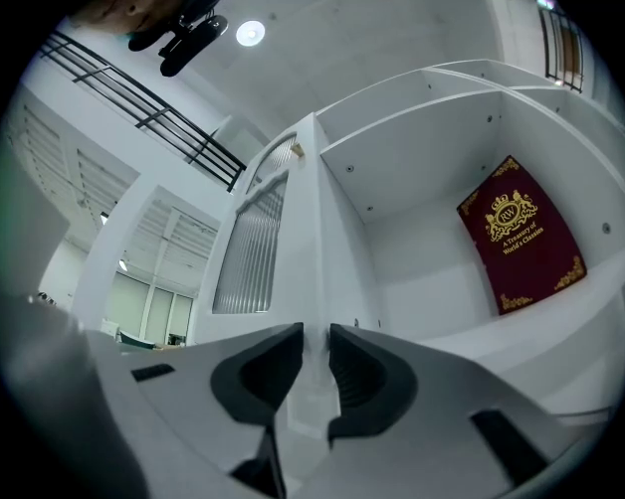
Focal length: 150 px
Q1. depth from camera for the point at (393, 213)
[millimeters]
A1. about 378 mm

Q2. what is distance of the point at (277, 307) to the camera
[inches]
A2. about 5.5 in

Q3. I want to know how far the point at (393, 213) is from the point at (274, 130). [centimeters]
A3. about 440.5 cm

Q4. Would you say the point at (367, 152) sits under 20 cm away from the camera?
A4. nope

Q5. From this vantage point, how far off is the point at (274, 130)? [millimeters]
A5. about 3313 mm

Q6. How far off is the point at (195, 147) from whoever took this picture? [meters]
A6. about 1.748 m

